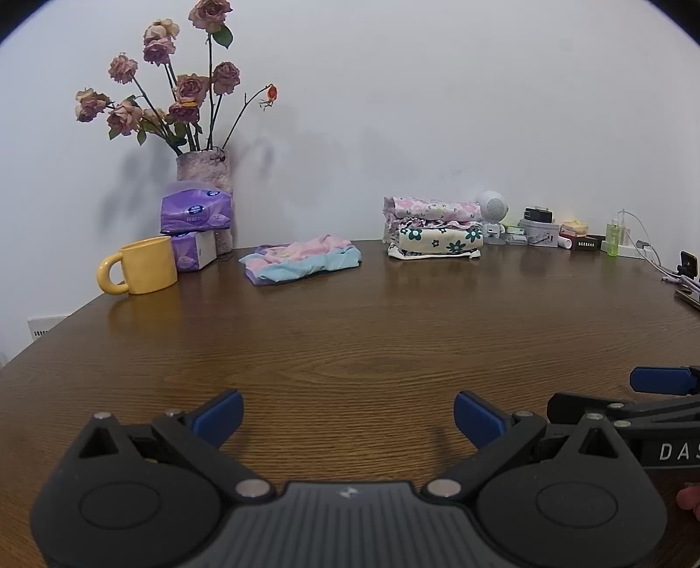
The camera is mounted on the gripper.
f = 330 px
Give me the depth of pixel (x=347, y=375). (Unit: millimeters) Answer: Around 232 mm
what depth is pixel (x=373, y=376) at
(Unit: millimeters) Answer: Around 229 mm
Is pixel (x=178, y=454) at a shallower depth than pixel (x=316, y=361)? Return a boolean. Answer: True
